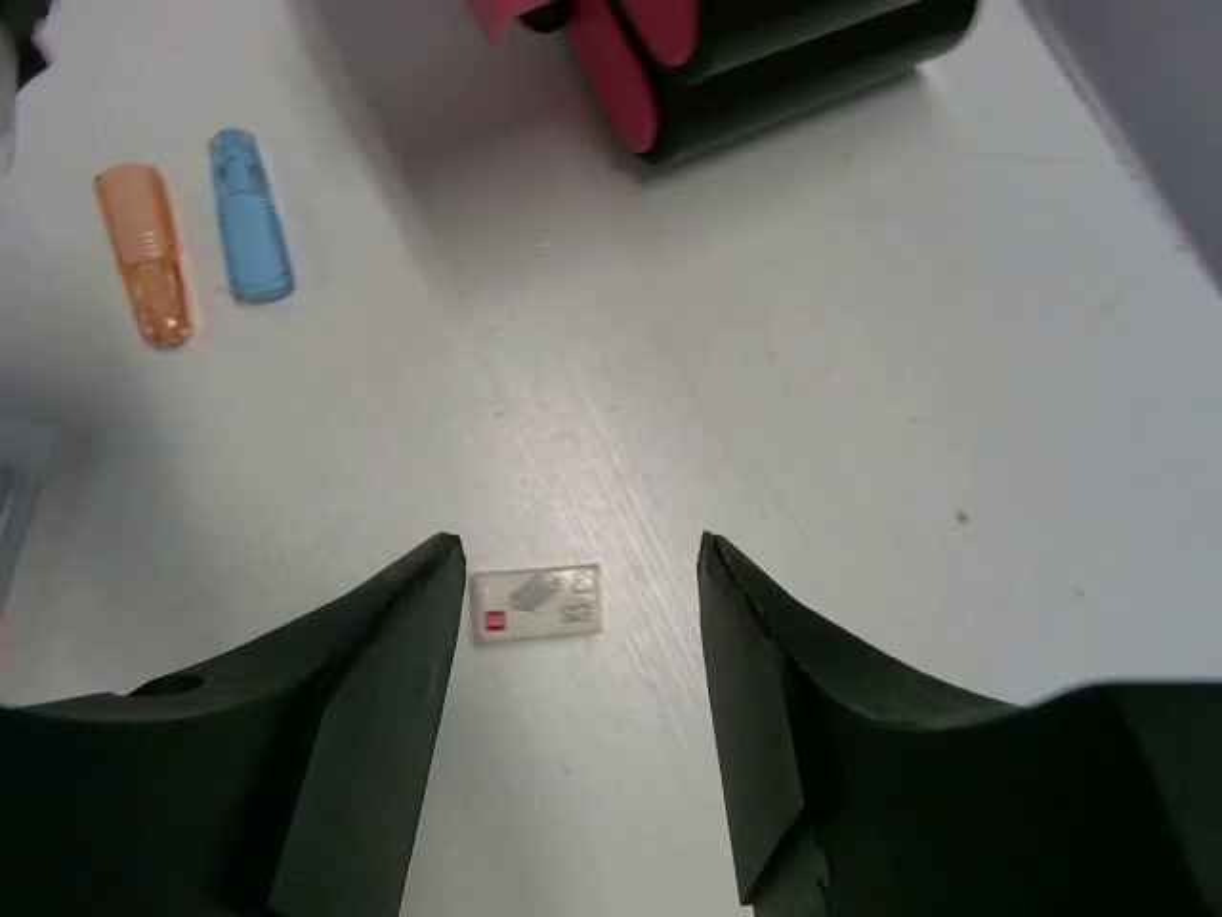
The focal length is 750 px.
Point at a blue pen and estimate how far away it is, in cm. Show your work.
Location: (252, 234)
Edges: (219, 221), (275, 210)
Size in the image = sqrt((275 - 219)^2 + (221 - 210)^2) = 57 px
True size ≈ 2.5 cm
Distance = focal length * true size / size in the image = 750 * 2.5 / 57 = 32.9 cm
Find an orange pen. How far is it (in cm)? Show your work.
Location: (134, 195)
Edges: (124, 164), (174, 346)
Size in the image = sqrt((174 - 124)^2 + (346 - 164)^2) = 189 px
True size ≈ 8.8 cm
Distance = focal length * true size / size in the image = 750 * 8.8 / 189 = 34.9 cm
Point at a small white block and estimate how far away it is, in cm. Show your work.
Location: (558, 600)
Edges: (534, 570), (539, 635)
Size in the image = sqrt((539 - 534)^2 + (635 - 570)^2) = 65 px
True size ≈ 2.8 cm
Distance = focal length * true size / size in the image = 750 * 2.8 / 65 = 32.3 cm
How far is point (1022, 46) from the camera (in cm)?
45.1
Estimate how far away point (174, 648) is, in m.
0.309
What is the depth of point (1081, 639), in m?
0.378
